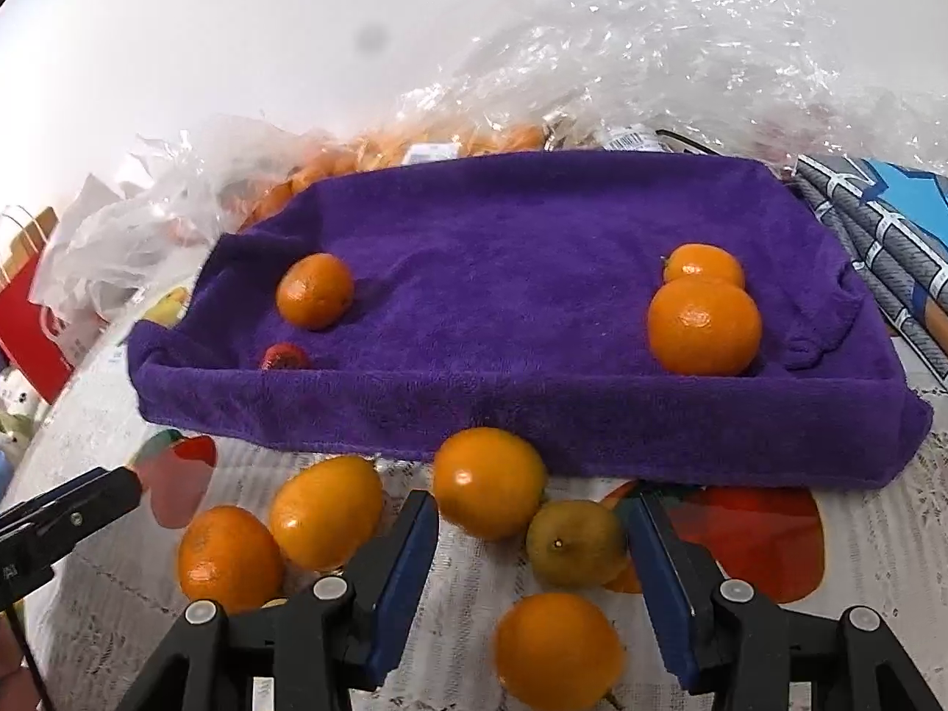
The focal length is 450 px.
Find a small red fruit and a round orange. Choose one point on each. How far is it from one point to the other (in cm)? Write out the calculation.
Small red fruit: at (286, 356), depth ≈ 17.6 cm
Round orange: at (490, 480), depth ≈ 12.4 cm
Difference across the image ≈ 10.3 cm
Depth difference = 17.6 − 12.4 = 5.2 cm
Distance = √(difference across the image² + depth difference²) = √(10.3² + 5.2²) = 11.5 cm
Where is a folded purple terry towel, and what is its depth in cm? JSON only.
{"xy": [523, 240], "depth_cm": 25.3}
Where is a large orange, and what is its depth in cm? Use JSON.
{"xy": [704, 327], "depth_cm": 14.4}
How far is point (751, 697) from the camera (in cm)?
4.9
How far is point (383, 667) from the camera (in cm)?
6.3
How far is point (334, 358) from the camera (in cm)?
19.9
